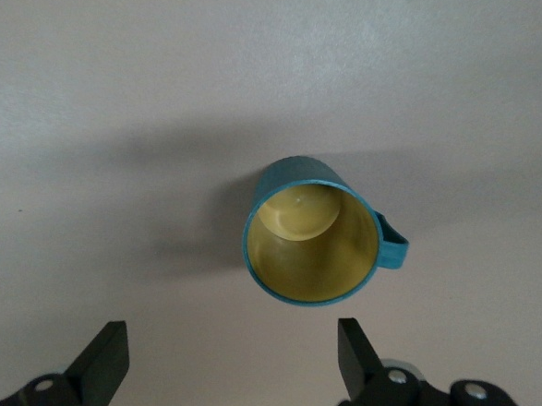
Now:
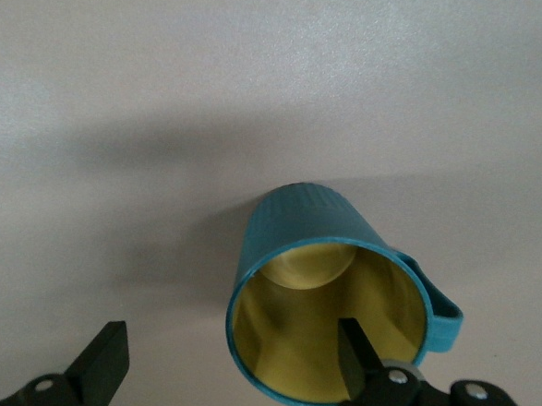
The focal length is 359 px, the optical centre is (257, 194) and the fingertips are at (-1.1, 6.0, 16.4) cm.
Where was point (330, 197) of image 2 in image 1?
[318, 164]
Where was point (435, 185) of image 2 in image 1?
[401, 159]
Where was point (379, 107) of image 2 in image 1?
[357, 98]
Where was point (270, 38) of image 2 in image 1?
[274, 45]
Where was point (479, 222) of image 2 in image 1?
[436, 188]
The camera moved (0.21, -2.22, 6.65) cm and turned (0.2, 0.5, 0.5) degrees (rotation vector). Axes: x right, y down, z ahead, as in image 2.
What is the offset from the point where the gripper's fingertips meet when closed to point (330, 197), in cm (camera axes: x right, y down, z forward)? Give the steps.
Same point in image 1: (318, 164)
Lens distortion: small
Without the rotation = (318, 164) rotated by (-0.2, -0.5, -0.5) degrees = (315, 165)
Shift in y = 165 - 197 = -32 px
Pixels from centre = 165 - 194 = -29 px
Depth = (focal length * move down - pixels from centre * move ahead) / shift = (359 * (-2.22) - (-29) * 6.65) / (-32) = (-796.98 - (-192.85)) / (-32) = -604.13 / (-32) = 18.9 cm
Right of the camera = (x - centre x) * depth / focal length = (330 - 257) * 18.9 / 359 = 3.8 cm
Down from the camera = (y - centre y) * depth / focal length = (197 - 194) * 18.9 / 359 = 0.2 cm
From the fingertips = (right, down, depth) - fingertips = (3.8, 0.2, 18.9) - (-1.1, 6.0, 16.4) = (4.9, -5.8, 2.5) cm
If I closed now, would that point be between the fingertips? no
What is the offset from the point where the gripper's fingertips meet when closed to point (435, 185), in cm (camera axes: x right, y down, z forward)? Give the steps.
Same point in image 1: (401, 159)
Lens distortion: small
Without the rotation = (401, 159) rotated by (-0.2, -0.5, -0.5) degrees = (397, 159)
Shift in x = 397 - 435 = -38 px
Pixels from centre = 397 - 257 = 140 px
Depth = (focal length * move right - pixels from centre * move ahead) / shift = (359 * 0.21 - 140 * 6.65) / (-38) = (75.39 - 931) / (-38) = -855.61 / (-38) = 22.5 cm
Right of the camera = (x - centre x) * depth / focal length = (435 - 257) * 22.5 / 359 = 11.2 cm
Down from the camera = (y - centre y) * depth / focal length = (185 - 194) * 22.5 / 359 = -0.6 cm
From the fingertips = (right, down, depth) - fingertips = (11.2, -0.6, 22.5) - (-1.1, 6.0, 16.4) = (12.3, -6.6, 6.1) cm
If I closed now, would that point be between the fingertips? no
